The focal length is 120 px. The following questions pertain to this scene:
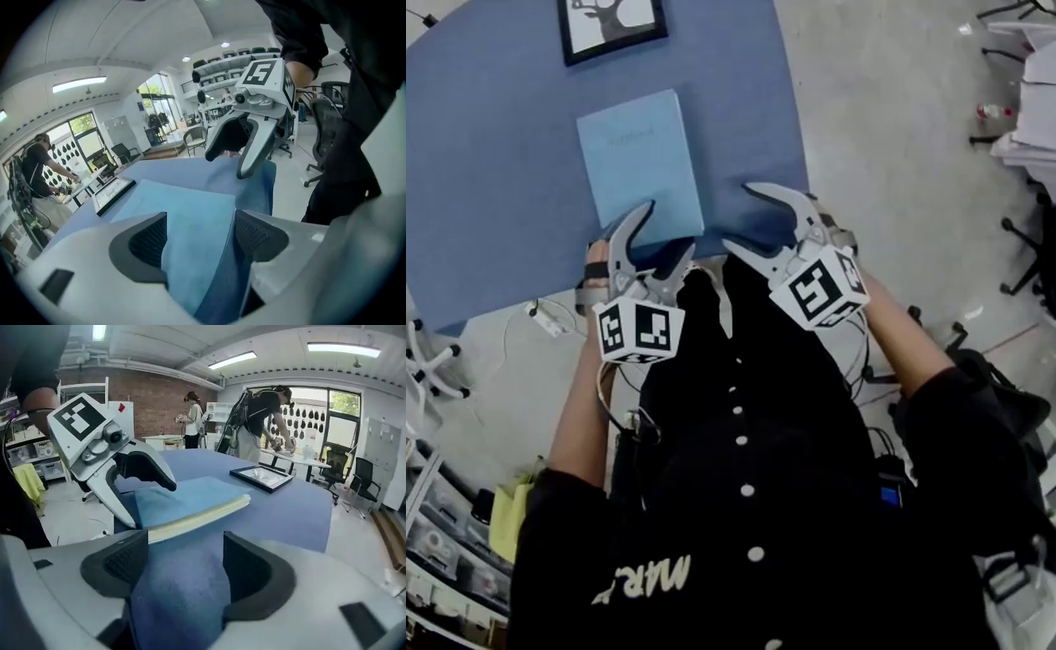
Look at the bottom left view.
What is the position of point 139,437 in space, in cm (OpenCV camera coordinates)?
(-179.6, -140.9, 296.5)

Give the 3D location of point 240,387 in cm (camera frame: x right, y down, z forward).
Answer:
(149.4, -352.1, 347.1)

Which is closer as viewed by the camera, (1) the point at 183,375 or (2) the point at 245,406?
(2) the point at 245,406

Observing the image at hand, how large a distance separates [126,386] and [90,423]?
363.3 centimetres

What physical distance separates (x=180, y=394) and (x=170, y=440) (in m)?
2.124

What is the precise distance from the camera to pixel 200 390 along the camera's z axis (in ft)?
11.493

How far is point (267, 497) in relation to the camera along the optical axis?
29.4cm

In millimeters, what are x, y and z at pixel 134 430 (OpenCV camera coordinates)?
(-1868, -1562, 2780)

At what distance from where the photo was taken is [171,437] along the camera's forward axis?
2.550 m

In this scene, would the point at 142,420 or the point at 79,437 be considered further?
the point at 142,420

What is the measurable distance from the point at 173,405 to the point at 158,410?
0.515 m

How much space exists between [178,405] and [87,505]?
11.932 feet

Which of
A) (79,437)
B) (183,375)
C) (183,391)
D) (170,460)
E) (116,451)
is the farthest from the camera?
(183,391)

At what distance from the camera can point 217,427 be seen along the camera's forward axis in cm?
395.9

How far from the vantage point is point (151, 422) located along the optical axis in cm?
296.2

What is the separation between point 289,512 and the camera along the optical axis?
244mm

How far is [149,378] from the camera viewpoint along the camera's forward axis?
7.671ft

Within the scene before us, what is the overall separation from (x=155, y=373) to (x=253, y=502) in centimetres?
406.8

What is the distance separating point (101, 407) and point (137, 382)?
3693mm

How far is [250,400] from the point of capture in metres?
1.014

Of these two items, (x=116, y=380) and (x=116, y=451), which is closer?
(x=116, y=451)

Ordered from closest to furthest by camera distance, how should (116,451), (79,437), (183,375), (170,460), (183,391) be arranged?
(79,437), (116,451), (170,460), (183,375), (183,391)

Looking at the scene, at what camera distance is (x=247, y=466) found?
521mm
